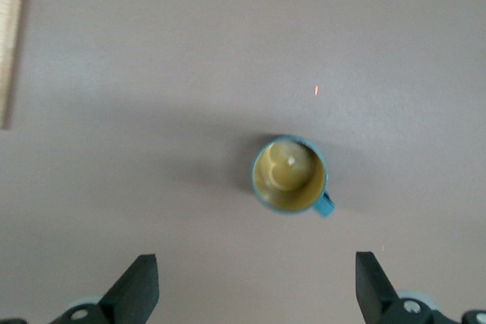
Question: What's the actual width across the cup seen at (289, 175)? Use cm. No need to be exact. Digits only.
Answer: 10

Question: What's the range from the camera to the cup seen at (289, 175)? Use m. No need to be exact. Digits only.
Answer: 0.45

